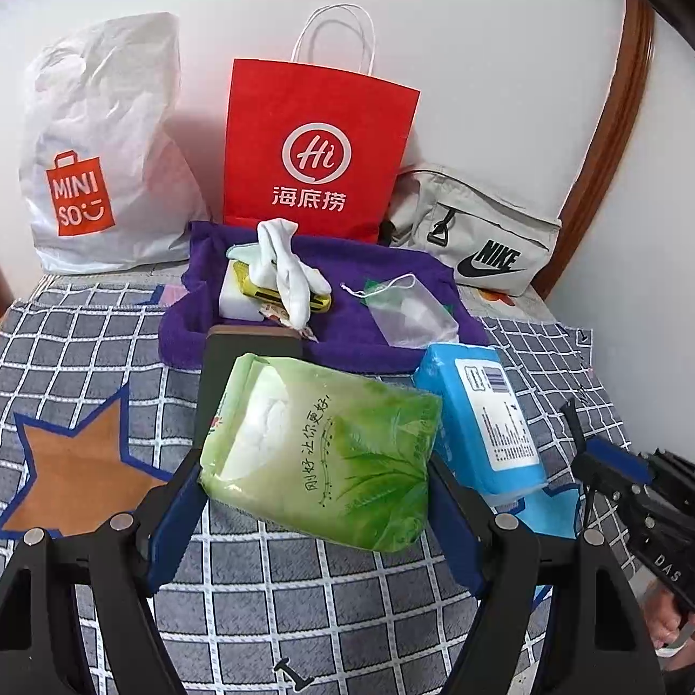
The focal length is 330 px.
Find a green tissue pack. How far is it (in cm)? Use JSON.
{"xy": [314, 450], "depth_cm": 10.1}
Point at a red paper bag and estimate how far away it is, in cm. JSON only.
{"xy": [314, 137], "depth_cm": 33.1}
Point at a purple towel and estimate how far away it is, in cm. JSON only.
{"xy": [377, 262], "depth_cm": 46.1}
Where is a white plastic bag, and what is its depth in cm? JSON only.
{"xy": [113, 196], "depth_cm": 27.0}
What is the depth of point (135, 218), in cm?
30.7
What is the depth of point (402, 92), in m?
0.289
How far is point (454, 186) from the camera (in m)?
0.404
